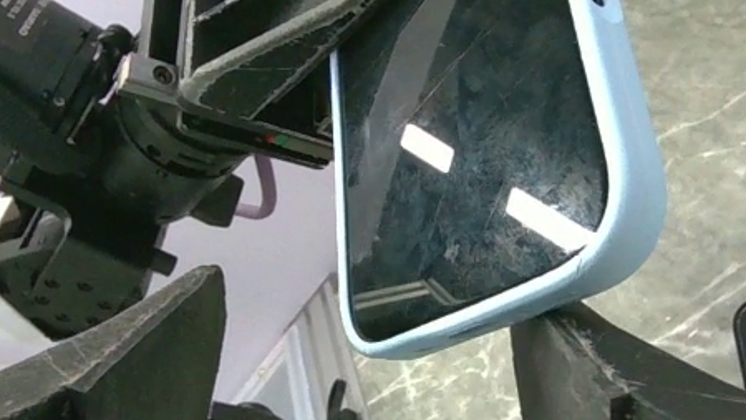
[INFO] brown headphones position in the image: not in this picture
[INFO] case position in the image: (609, 97)
